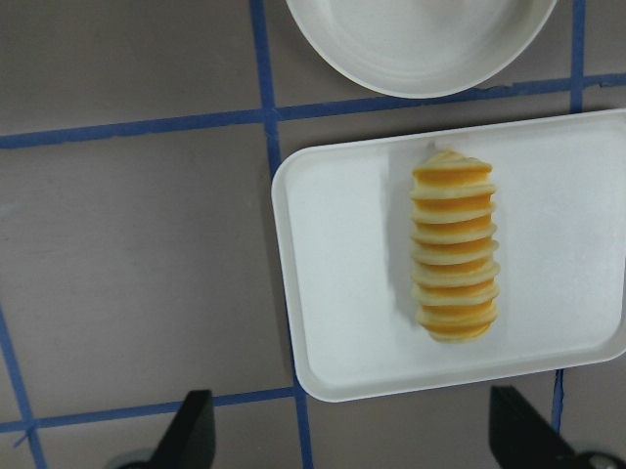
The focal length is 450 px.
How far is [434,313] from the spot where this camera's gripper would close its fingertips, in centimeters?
21.1

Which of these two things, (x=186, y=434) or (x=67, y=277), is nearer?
(x=186, y=434)

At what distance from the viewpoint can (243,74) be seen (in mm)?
331

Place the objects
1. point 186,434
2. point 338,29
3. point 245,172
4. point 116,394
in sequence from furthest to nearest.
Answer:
point 116,394, point 245,172, point 338,29, point 186,434

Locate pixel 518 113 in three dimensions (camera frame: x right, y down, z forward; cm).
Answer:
(15.6, -9.2, 35.2)

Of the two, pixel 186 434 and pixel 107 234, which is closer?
pixel 186 434

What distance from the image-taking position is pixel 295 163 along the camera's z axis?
34.8 centimetres

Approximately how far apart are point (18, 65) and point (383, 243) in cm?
30.1

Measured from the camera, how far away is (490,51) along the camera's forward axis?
324 millimetres

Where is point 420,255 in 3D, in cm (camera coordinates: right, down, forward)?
(7.7, 1.8, 34.6)

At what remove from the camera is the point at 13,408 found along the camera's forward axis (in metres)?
0.391

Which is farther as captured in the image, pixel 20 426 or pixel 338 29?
pixel 20 426

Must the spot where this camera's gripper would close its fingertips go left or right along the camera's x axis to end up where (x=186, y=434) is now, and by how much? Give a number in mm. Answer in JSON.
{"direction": "left", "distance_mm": 45}

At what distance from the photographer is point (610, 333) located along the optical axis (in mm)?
409

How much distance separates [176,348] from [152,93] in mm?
209

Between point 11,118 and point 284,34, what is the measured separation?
208 millimetres

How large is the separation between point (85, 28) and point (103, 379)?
28.1 centimetres

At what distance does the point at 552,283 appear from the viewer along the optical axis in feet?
1.285

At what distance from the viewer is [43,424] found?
397mm

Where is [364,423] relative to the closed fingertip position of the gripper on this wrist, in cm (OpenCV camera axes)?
(3.1, 11.8, 25.9)

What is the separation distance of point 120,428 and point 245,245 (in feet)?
0.676

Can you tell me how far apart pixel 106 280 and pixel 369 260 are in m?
0.215

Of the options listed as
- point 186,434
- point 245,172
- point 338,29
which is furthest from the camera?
point 245,172

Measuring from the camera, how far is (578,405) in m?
0.428

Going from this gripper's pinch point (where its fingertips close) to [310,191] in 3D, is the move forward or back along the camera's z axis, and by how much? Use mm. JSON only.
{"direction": "forward", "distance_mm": 196}

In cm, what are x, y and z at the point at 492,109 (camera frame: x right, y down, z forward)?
(13.4, -9.4, 35.0)

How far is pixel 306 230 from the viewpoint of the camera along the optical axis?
0.364m
